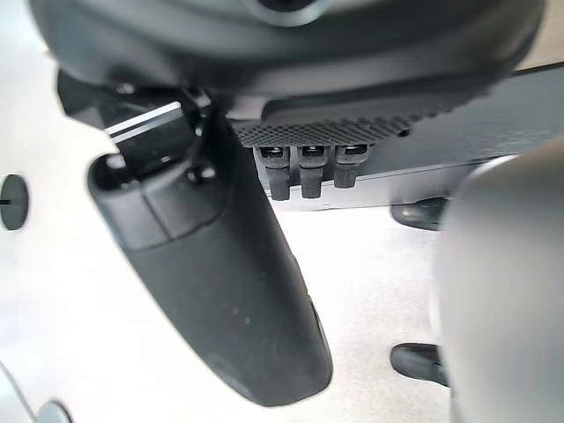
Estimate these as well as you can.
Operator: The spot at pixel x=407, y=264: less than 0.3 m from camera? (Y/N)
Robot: N.
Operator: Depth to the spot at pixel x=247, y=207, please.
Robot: Approximately 0.064 m.
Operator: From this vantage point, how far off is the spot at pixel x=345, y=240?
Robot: Approximately 0.583 m.
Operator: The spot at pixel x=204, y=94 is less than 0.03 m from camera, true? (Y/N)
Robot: N.
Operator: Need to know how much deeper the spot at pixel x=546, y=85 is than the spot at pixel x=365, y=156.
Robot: Approximately 0.028 m.
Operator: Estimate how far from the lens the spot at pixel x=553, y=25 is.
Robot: Approximately 0.141 m.
